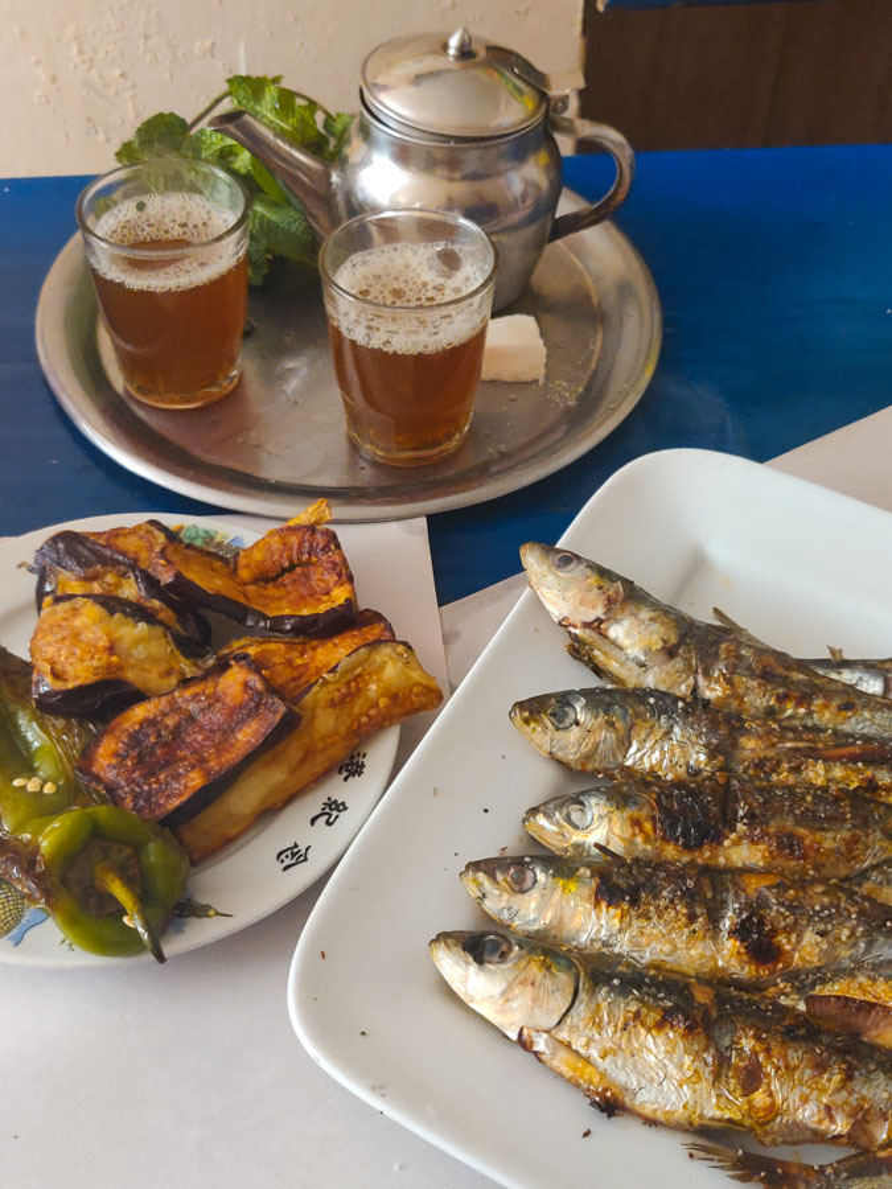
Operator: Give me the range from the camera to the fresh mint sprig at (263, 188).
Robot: 89.9 centimetres
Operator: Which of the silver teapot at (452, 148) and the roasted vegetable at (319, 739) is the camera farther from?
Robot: The silver teapot
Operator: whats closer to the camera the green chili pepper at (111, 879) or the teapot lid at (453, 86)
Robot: The green chili pepper
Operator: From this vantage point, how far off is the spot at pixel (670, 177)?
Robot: 102.1 centimetres
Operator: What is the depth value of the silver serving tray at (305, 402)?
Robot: 86.4 centimetres
